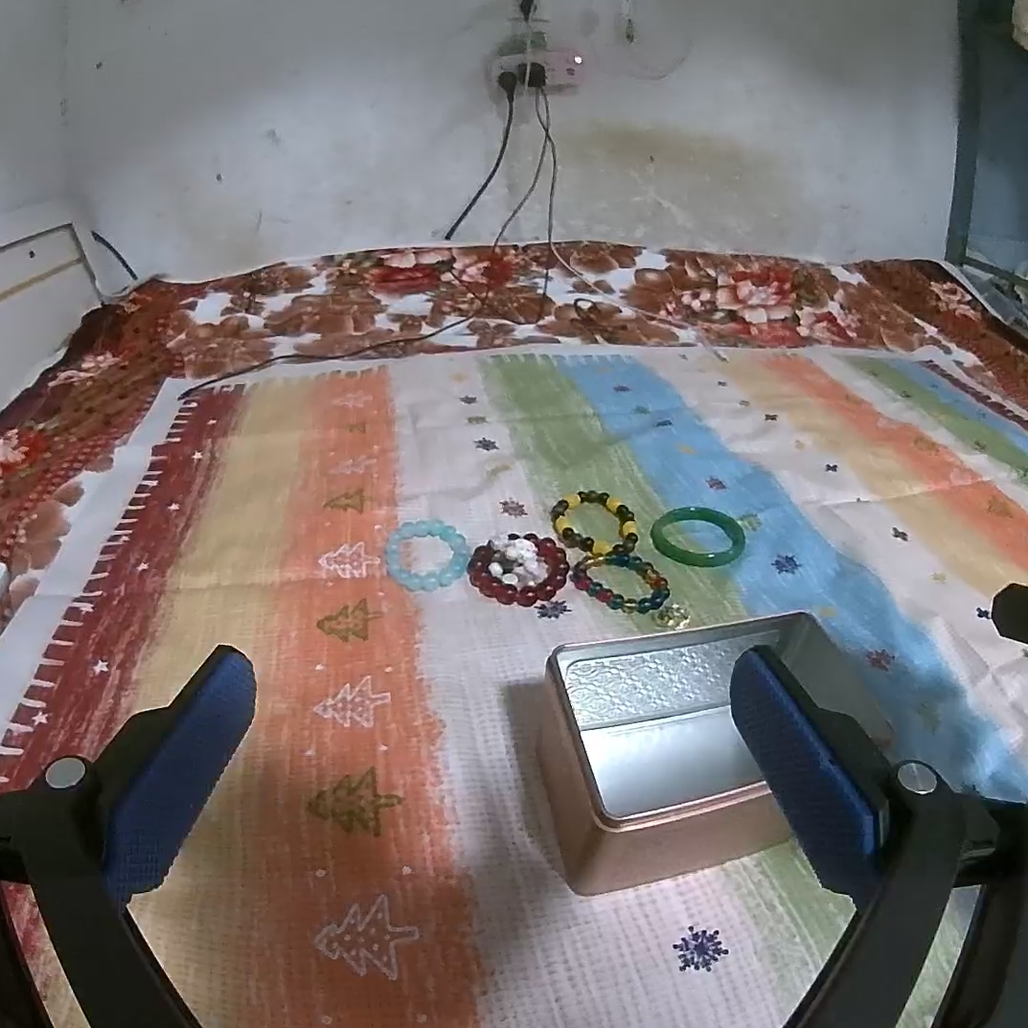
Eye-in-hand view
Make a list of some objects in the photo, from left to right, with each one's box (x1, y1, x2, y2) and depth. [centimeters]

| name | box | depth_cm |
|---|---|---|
| multicolored bead bracelet | [384, 520, 468, 592] | 41.2 |
| multicolored bead bracelet | [467, 533, 568, 606] | 41.1 |
| dark red bead bracelet | [467, 533, 569, 606] | 42.5 |
| white power strip | [487, 48, 585, 94] | 91.0 |
| rectangular metal tin | [537, 612, 891, 895] | 23.8 |

